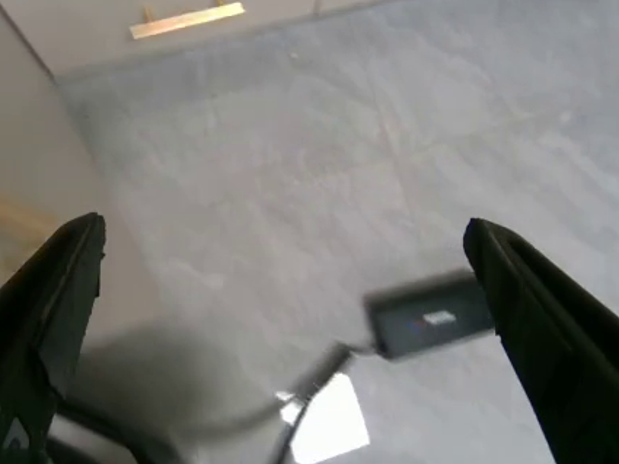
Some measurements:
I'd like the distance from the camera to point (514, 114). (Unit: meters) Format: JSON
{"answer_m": 0.950}
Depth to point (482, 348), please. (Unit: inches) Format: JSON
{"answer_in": 33.0}
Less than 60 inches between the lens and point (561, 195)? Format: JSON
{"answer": true}
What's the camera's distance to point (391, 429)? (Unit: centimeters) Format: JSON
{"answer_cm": 79.7}
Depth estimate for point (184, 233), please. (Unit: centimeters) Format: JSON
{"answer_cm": 78.6}
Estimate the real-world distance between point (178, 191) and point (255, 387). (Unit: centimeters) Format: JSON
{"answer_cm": 35.4}
